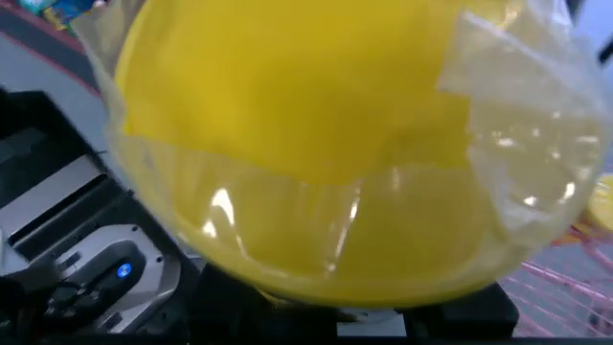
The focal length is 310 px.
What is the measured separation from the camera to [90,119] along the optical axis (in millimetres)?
1734
